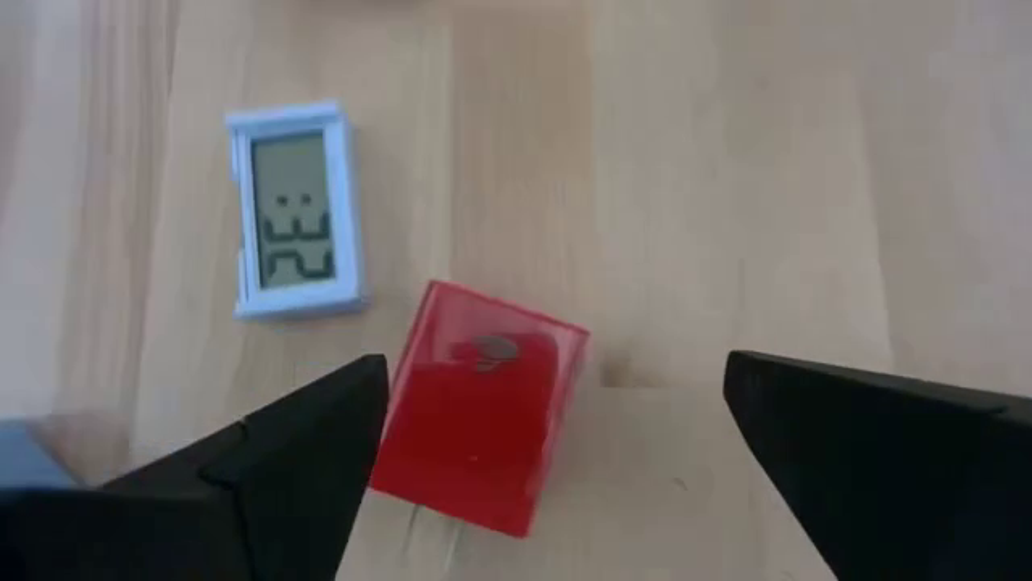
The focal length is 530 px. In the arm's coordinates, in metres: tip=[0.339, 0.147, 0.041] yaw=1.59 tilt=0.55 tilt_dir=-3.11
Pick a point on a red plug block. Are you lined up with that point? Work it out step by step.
Red plug block: at (481, 402)
Where the gripper would land: (554, 381)
Error right in the image: about -0.018 m
Error up in the image: about -0.006 m
Image right, in the arm's axes = (cos(yaw), sin(yaw)) = (cos(1.59), sin(1.59)) = (-0.019, 1.000)
Image up, in the arm's axes = (-sin(yaw), cos(yaw)) = (-1.000, -0.019)
Move = error right * image right + error up * image up = -0.018 * (-0.019, 1.000) + (-0.006) * (-1.000, -0.019) = (0.006, -0.018) m
New position = tip + move = (0.339, 0.147) + (0.006, -0.018) = (0.345, 0.129) m
Distance to move = sqrt(0.006^2 + (-0.018)^2) = 0.019 m
Lined up (within 0.02 m)? 0.019 < 0.02, so yes
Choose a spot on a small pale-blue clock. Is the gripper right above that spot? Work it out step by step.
Small pale-blue clock: at (294, 210)
Where the gripper would land: (554, 381)
Error right in the image: about -0.076 m
Error up in the image: about 0.049 m
Image right, in the arm's axes = (cos(yaw), sin(yaw)) = (cos(1.59), sin(1.59)) = (-0.019, 1.000)
Image up, in the arm's axes = (-sin(yaw), cos(yaw)) = (-1.000, -0.019)
Move = error right * image right + error up * image up = -0.076 * (-0.019, 1.000) + 0.049 * (-1.000, -0.019) = (-0.048, -0.077) m
New position = tip + move = (0.339, 0.147) + (-0.048, -0.077) = (0.291, 0.070) m
Distance to move = sqrt((-0.048)^2 + (-0.077)^2) = 0.091 m
Lined up (within 0.02 m)? 0.091 >= 0.02, so no
